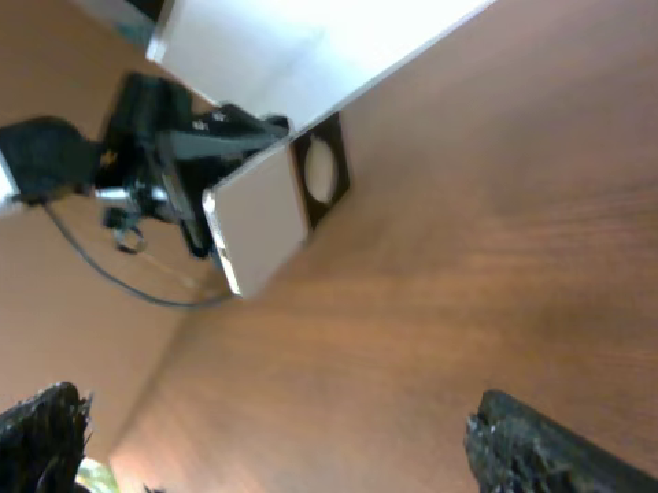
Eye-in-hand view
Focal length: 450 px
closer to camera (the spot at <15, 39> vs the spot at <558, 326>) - the spot at <558, 326>
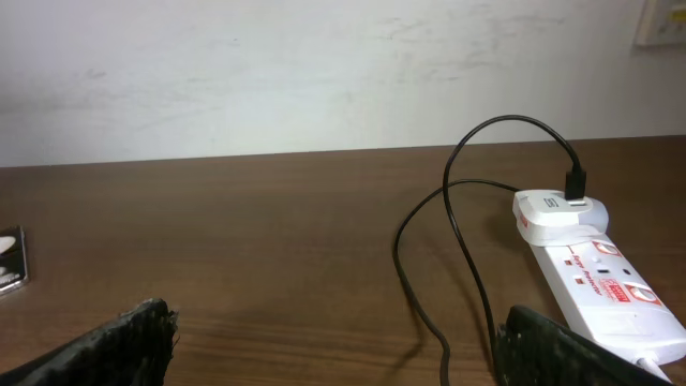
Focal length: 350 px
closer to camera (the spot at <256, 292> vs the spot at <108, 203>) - the spot at <256, 292>
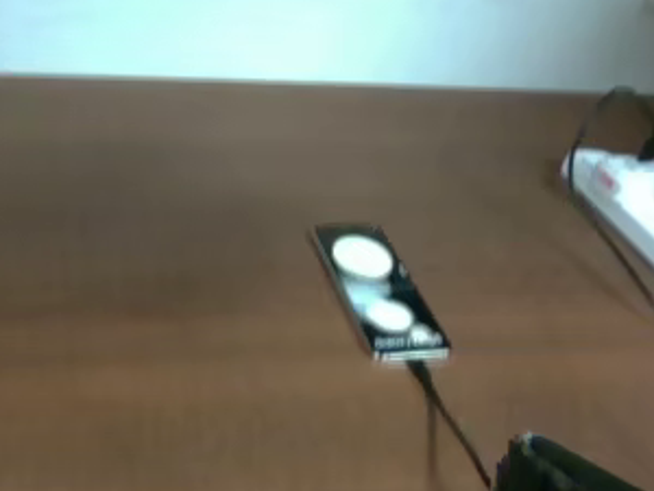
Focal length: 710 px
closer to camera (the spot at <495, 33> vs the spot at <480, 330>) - the spot at <480, 330>
